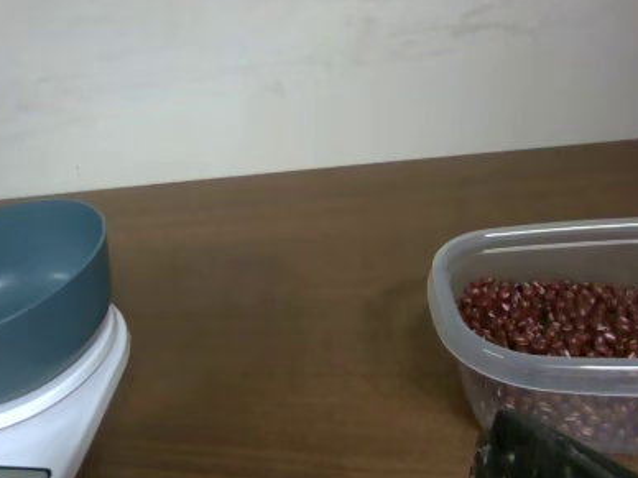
(1) Distance from camera: which is greater, the spot at 569,465 or the spot at 61,327?
(1) the spot at 569,465
(2) the spot at 61,327
Solution: 2
(2) Please tell me the depth of the spot at 444,298 as seen from the camera.
(1) 283 millimetres
(2) 594 millimetres
Solution: 1
(3) Can you tell how far the spot at 84,55 is from the camera?
(1) 563 millimetres
(2) 1221 millimetres
Solution: 1
(4) What distance is the spot at 166,183 from the camera at?
(1) 1398 millimetres
(2) 293 millimetres
(3) 640 millimetres
Solution: 3
